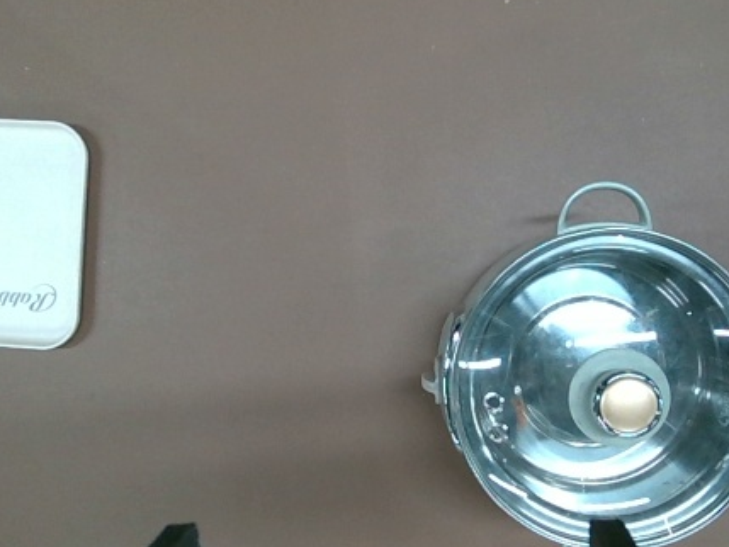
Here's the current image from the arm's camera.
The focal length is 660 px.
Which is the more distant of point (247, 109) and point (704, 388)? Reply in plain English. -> My answer is point (247, 109).
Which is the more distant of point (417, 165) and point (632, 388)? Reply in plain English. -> My answer is point (417, 165).
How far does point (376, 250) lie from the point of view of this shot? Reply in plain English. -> Roughly 63.4 cm.
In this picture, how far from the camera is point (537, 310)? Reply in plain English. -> About 57.3 cm.
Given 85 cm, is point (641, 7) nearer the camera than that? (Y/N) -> Y.
